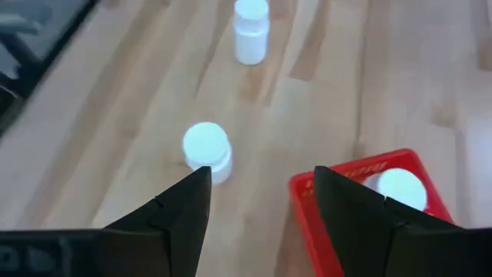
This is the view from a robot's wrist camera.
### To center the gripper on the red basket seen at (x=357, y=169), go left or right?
right

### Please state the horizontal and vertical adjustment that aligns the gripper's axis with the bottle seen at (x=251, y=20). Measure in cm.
left by 0.4, then up by 7.7

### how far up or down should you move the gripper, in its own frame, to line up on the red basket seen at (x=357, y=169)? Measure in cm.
down by 4.3

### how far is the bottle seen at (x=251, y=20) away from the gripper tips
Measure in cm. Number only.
19.8

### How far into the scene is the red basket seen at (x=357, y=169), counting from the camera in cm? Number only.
20.7

